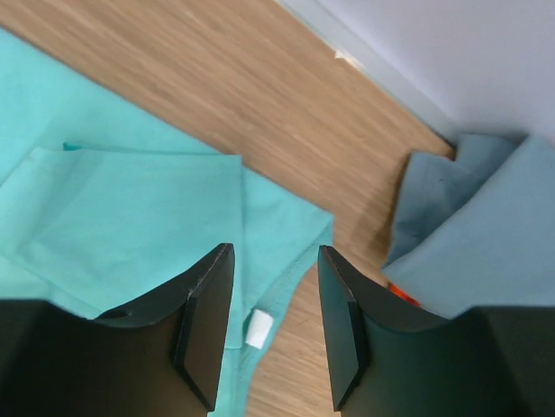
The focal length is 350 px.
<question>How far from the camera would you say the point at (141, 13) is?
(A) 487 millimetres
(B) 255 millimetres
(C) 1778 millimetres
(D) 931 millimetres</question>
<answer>(B)</answer>
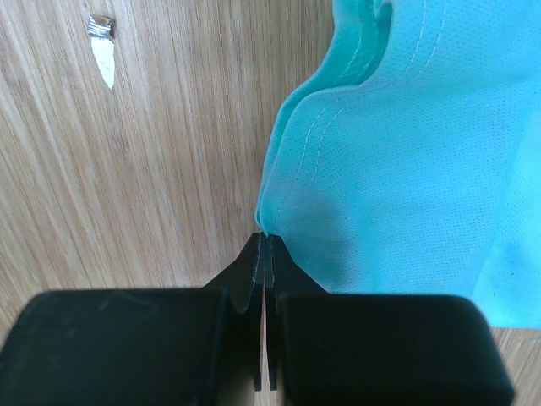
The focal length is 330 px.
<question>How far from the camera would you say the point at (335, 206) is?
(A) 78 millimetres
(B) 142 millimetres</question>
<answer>(B)</answer>
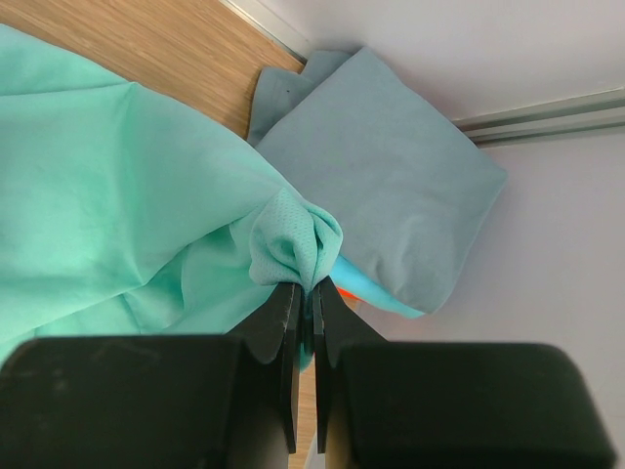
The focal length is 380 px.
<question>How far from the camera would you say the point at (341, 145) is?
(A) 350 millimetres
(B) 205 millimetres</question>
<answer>(A)</answer>
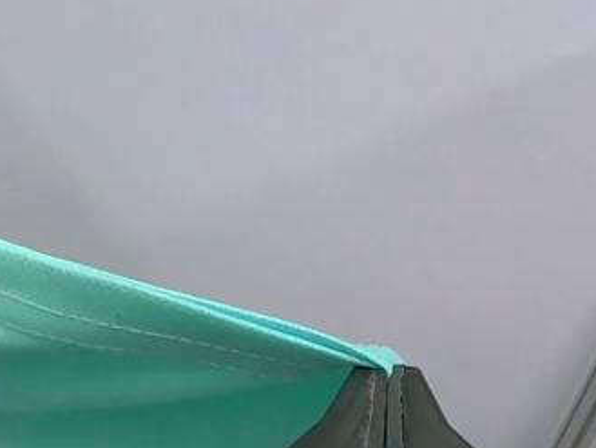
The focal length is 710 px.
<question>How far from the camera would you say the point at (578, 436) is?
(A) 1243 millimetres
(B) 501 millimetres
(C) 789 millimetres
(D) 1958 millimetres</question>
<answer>(C)</answer>
